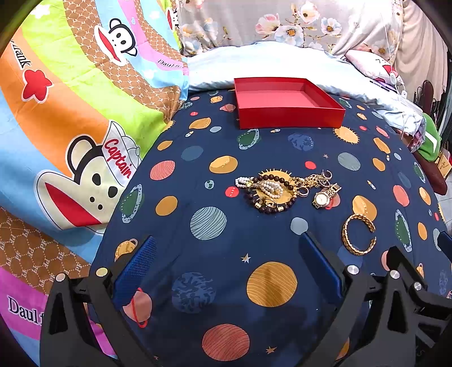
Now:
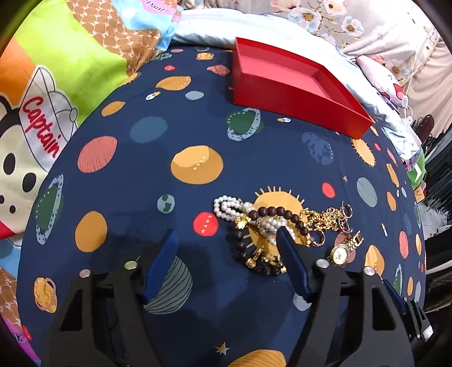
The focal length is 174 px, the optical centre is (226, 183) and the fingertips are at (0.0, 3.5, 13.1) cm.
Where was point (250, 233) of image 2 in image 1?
[257, 192]
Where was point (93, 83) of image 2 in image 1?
[146, 131]
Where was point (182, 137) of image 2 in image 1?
[213, 154]
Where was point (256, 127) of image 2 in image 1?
[256, 140]
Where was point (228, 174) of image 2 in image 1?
[241, 166]
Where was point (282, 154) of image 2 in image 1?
[274, 150]
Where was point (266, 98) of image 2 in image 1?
[260, 120]
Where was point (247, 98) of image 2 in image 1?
[249, 124]
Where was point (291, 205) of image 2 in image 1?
[282, 176]
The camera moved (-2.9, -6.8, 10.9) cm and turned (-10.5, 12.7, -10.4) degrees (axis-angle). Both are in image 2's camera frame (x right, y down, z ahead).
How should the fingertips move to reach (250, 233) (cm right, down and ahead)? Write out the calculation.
Match in image 1: (257, 192)
Lens distortion: small
With the camera's turn undone = (257, 192) rotated by (10.5, -12.7, 10.4) degrees = (219, 162)
Parallax in y = 162 - 233 = -71 px
Pixels from centre = 162 - 183 = -21 px
Depth = (focal length * move down - pixels from centre * move ahead) / parallax = (174 * (-6.8) - (-21) * 10.9) / (-71) = (-1183.2 - (-228.9)) / (-71) = -954.3 / (-71) = 13.4 cm
Right of the camera ~ 2.0 cm
Down from the camera ~ 4.0 cm
Offset = (right, down, depth) - fingertips = (2.0, 4.0, 13.4) - (0.0, 3.5, 13.1) = (2.0, 0.5, 0.3) cm
Between the fingers? yes
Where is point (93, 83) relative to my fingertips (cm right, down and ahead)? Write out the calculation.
Match in image 1: (146, 131)
Lens distortion: too large to triangulate
Depth ~ 15.6 cm
Right of the camera ~ -18.2 cm
Down from the camera ~ -13.8 cm
Offset = (right, down, depth) - fingertips = (-18.2, -13.8, 15.6) - (0.0, 3.5, 13.1) = (-18.2, -17.3, 2.5) cm
Between the fingers? no
